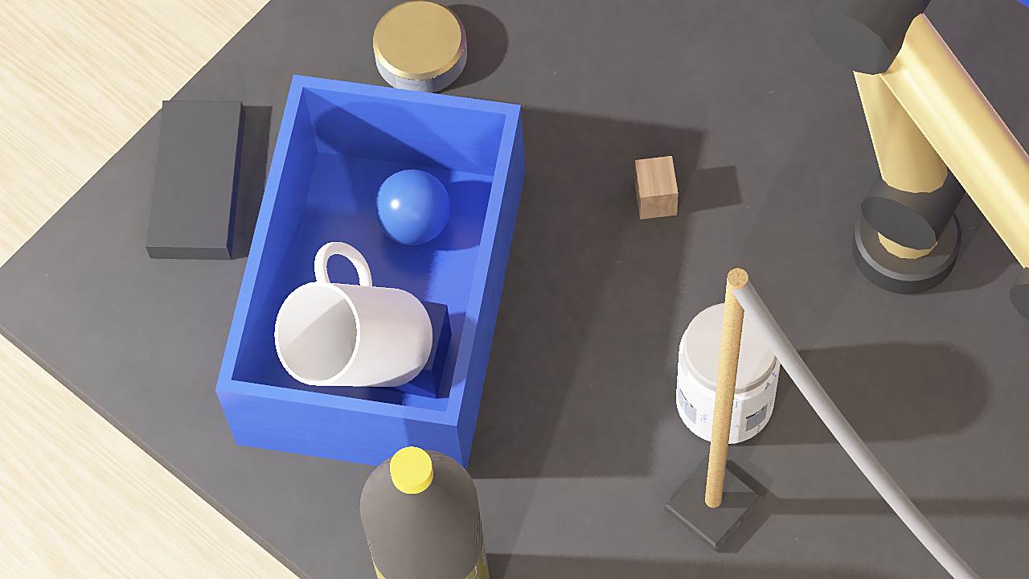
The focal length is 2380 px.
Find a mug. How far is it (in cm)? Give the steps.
Position in the image: (331, 330)
Endpoints: (293, 292), (416, 375)
Span in pixels = √((416 - 293)² + (375 - 292)²) = 148 px
Actual span ≈ 12.7 cm
Distance = focal length × actual span / span in pixels = 2380 × 12.7 / 148 = 204.2 cm
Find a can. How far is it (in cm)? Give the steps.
Position in the image: (420, 46)
Endpoints: (373, 46), (466, 46)
Span in pixels = 466 - 373 = 93 px
Actual span ≈ 8.5 cm
Distance = focal length × actual span / span in pixels = 2380 × 8.5 / 93 = 217.5 cm
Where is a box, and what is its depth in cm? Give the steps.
Position in the image: (195, 180)
Endpoints: (154, 175), (238, 184)
Span in pixels = √((238 - 154)² + (184 - 175)²) = 84 px
Actual span ≈ 7.7 cm
Distance = focal length × actual span / span in pixels = 2380 × 7.7 / 84 = 218.2 cm
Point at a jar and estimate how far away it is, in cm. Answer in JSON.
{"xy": [704, 373], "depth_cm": 192.5}
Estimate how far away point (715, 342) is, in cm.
193.6
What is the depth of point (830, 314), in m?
2.07
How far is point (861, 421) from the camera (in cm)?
203.0
